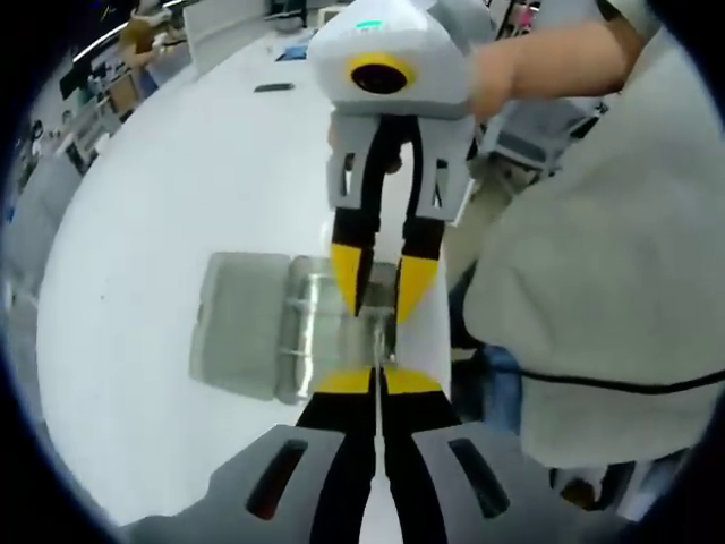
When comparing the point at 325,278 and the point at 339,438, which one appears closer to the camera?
the point at 339,438

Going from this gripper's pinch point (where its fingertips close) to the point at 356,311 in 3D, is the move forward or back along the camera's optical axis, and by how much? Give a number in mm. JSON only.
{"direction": "forward", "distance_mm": 34}

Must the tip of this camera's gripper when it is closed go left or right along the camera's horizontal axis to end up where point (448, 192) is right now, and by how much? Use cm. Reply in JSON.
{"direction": "right", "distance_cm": 4.2}

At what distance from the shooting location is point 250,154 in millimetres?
376

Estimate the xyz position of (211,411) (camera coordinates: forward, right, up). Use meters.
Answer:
(0.208, -0.204, -0.187)

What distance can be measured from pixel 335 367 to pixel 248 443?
0.515ft

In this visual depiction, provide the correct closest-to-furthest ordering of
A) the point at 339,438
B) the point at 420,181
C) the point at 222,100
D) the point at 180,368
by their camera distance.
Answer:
the point at 339,438 → the point at 420,181 → the point at 180,368 → the point at 222,100

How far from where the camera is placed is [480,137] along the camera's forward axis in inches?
43.41

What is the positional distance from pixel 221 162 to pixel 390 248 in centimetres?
35.7

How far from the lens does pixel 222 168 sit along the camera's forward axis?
357 mm

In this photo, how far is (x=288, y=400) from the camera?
200mm

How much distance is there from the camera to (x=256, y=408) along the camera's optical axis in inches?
8.80

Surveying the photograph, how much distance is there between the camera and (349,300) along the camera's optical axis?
0.154 meters

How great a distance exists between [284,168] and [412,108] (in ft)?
1.075

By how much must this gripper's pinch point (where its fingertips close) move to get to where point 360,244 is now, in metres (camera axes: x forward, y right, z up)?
(0.018, -0.005, 0.062)

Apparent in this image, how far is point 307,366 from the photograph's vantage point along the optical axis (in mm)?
255

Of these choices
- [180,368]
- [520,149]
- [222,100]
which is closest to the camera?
[180,368]

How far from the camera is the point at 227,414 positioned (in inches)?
8.34

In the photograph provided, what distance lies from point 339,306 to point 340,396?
21.3 centimetres

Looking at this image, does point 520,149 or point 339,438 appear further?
point 520,149

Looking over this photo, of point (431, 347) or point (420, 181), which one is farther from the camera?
point (431, 347)

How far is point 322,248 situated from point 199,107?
0.630 m

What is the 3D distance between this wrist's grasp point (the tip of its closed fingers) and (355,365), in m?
0.156

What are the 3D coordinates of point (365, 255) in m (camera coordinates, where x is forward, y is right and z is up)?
(0.145, -0.005, 0.005)

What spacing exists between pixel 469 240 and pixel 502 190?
60.2 cm

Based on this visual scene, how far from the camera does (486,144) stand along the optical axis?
3.511 feet

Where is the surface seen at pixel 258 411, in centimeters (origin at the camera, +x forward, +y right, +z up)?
(22.2, -13.6, -17.6)
